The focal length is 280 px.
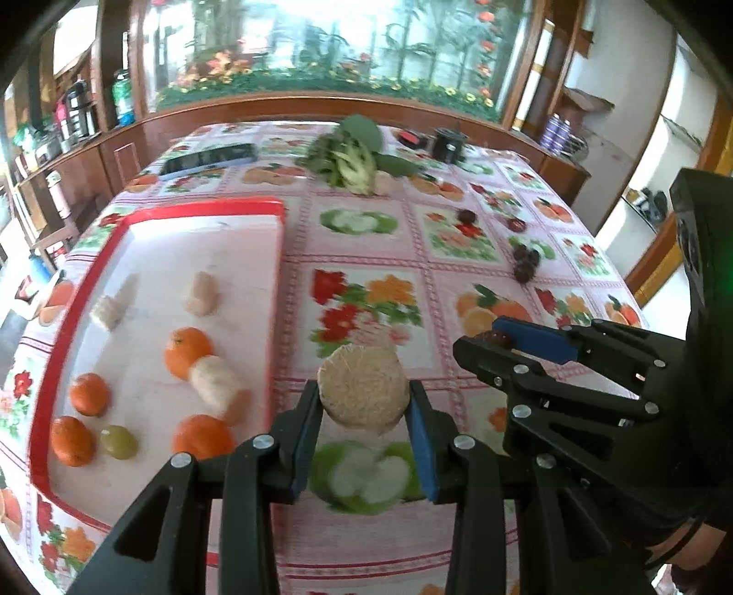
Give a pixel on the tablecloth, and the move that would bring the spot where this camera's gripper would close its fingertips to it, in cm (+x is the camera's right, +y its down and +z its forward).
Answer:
(366, 256), offset (0.4, -9.0, 13.3)

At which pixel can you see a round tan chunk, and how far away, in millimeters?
(363, 389), 99 millimeters

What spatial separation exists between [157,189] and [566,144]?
1.733 meters

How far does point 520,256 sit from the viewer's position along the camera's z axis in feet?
0.977

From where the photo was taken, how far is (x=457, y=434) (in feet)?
0.261

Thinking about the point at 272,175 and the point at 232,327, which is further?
the point at 272,175

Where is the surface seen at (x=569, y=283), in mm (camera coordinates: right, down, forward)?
(273, -42, 297)

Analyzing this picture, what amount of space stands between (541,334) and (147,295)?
30.0cm

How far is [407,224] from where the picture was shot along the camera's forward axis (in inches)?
12.09

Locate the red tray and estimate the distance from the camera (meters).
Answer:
[274, 293], 0.183 meters

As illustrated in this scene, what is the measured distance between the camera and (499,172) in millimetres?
477

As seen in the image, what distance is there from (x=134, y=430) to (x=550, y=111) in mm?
1817

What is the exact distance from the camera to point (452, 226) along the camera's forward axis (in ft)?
1.057

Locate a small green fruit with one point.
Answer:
[118,442]

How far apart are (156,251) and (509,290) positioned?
1.226ft

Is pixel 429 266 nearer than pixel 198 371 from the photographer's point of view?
No

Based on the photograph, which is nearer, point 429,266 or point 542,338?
point 542,338

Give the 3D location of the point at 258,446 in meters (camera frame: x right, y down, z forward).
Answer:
(-0.030, 0.038, 0.072)

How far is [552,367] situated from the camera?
0.216 metres

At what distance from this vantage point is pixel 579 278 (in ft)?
1.005

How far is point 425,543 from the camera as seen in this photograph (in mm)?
125
